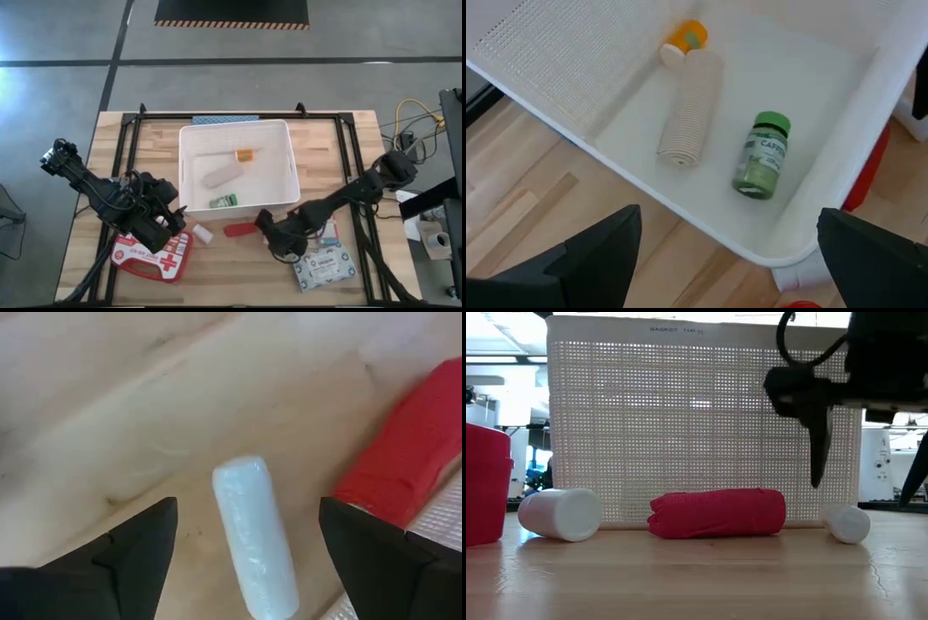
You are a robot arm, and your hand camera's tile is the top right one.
How far in front of the tool tip does the green bottle at (762, 155) sit along the gripper's pointing direction, ignoring sideways offset? Answer in cm.
Answer:
22.3 cm
How far in front of the tool tip does the beige roll at (692, 108) sit along the gripper's pointing direction, ignoring sideways offset? Answer in cm.
Answer:
28.7 cm
Please check if the fingers are aligned to the beige roll at (692, 108) within 1 cm.
Answer:
no
gripper to the green bottle at (762, 155): go left or go right?
Answer:
right
